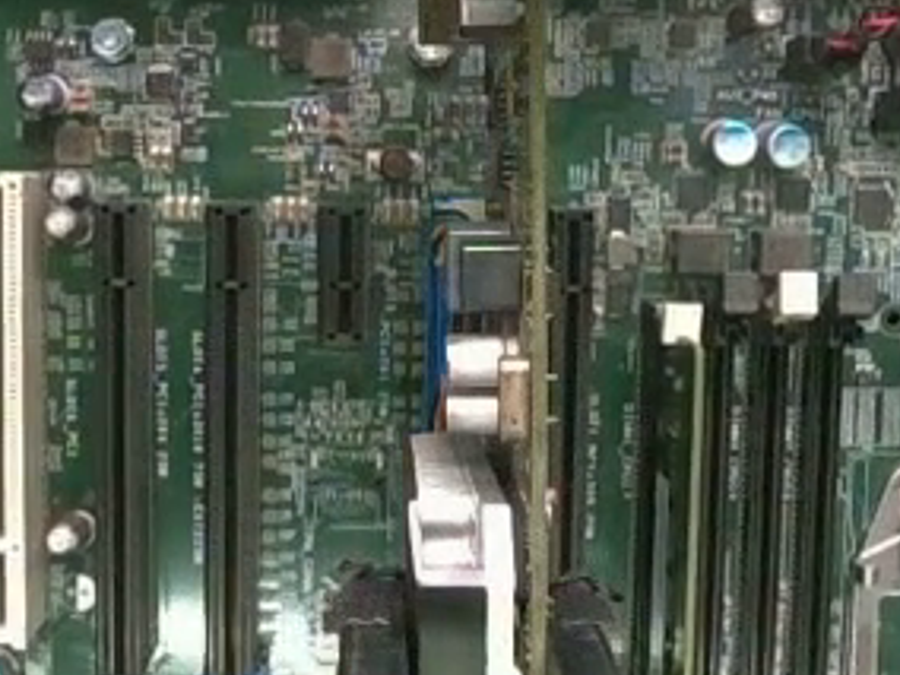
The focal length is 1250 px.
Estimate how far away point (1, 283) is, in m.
0.222
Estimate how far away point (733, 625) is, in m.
0.237
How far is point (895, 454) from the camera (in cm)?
23.6
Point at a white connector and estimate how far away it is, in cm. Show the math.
Position in the image: (4, 204)
Edge pixels: (7, 172), (7, 644)
Size in the image = 644 - 172 = 472 px
Physical size: about 8.5 cm
Distance = focal length * physical size / size in the image = 1250 * 8.5 / 472 = 22.5 cm
